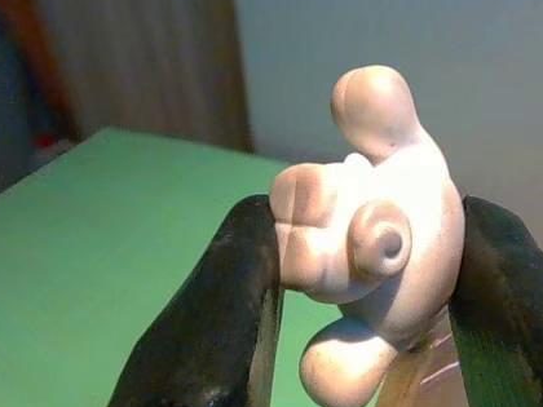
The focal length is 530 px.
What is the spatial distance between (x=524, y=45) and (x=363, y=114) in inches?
15.75

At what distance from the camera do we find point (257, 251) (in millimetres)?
80

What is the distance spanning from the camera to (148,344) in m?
0.067

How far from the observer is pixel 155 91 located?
889mm

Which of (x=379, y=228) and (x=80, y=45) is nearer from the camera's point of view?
(x=379, y=228)

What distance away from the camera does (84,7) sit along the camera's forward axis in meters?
0.857

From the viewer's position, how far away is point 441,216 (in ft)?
0.276

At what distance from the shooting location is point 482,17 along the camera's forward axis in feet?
1.384

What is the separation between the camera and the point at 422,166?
88mm

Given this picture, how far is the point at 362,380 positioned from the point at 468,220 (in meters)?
0.033

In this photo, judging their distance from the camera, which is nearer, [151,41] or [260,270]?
[260,270]

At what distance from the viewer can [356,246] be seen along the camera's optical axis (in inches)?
3.18

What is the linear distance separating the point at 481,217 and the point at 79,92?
993 millimetres

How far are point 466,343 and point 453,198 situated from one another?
2.4 cm

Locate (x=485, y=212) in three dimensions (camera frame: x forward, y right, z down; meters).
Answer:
(0.088, 0.037, 0.002)

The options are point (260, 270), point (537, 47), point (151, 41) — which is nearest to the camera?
point (260, 270)

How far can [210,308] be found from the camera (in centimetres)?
6.8

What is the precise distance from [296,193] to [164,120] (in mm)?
860

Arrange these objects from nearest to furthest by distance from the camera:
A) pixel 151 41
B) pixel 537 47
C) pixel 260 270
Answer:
pixel 260 270 < pixel 537 47 < pixel 151 41

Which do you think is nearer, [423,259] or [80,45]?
[423,259]

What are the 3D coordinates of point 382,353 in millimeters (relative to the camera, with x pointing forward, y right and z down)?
(89, 19, 25)

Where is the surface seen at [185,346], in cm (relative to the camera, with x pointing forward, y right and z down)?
(6.4, -1.0, 1.7)

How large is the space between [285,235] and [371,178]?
0.70 inches
